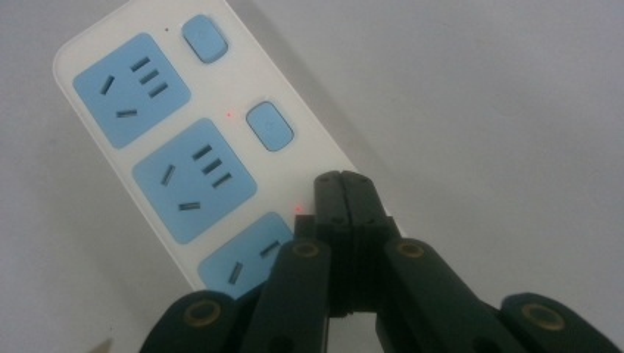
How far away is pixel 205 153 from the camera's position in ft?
0.37

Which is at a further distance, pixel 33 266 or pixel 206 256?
pixel 33 266

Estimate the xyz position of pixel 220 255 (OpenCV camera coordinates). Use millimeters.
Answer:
(-31, 27, 109)

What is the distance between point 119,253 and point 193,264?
0.05 m

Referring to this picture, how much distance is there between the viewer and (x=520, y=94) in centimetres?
14.5

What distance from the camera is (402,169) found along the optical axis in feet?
0.47

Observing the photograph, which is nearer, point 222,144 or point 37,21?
point 222,144

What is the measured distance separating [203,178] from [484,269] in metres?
0.12

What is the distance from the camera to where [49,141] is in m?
0.14

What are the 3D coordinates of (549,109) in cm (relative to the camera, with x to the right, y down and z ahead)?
(10.8, -3.0, 14.4)

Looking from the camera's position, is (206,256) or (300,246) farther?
(206,256)

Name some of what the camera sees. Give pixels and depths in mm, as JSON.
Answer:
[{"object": "power strip", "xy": [165, 158], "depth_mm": 113}]

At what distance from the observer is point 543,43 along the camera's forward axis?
0.484 ft

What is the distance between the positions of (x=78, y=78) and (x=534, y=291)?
0.663 ft

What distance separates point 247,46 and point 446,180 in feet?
0.33

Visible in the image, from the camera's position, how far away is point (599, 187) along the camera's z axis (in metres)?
0.14

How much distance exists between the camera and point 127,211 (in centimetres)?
14.0

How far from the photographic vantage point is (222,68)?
118 millimetres
